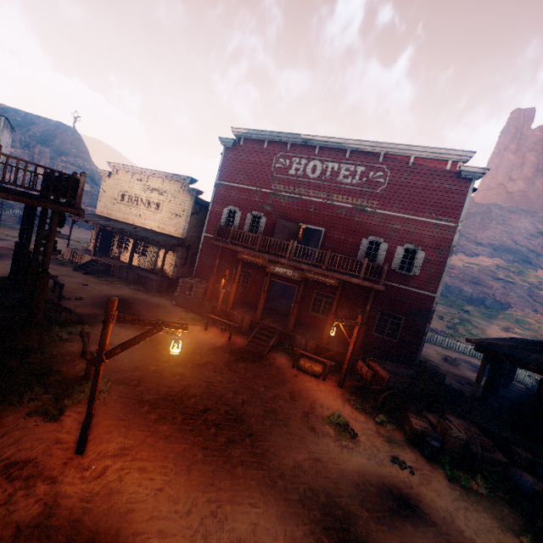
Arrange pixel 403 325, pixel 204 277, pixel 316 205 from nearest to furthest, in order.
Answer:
pixel 403 325 → pixel 316 205 → pixel 204 277

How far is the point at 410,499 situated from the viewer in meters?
6.83

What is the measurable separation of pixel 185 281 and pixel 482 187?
94218 millimetres

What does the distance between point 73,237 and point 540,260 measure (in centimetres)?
8420

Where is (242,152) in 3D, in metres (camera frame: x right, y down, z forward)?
(-2.11, -8.58, 19.53)

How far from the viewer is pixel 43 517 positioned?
4426 millimetres

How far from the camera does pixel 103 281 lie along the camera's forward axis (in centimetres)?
1916

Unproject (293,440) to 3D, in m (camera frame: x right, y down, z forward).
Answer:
(0.65, 4.89, 7.85)

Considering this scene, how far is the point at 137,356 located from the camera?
10203mm

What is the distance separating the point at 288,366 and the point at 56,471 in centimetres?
916

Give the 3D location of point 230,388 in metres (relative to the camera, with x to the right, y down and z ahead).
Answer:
(-1.48, 4.19, 9.74)

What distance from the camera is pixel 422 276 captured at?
607 inches

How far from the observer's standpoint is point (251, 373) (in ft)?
37.0

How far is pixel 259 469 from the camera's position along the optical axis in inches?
257

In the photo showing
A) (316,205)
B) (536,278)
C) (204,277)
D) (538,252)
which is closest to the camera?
(316,205)

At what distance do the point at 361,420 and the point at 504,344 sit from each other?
5.99 m

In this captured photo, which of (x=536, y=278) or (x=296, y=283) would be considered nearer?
(x=296, y=283)

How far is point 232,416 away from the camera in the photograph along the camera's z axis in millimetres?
8234

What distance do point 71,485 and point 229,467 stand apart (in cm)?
308

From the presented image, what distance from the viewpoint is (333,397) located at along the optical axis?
1107 cm

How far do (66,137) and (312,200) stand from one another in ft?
241

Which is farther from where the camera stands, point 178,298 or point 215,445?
point 178,298

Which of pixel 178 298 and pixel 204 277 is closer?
pixel 178 298
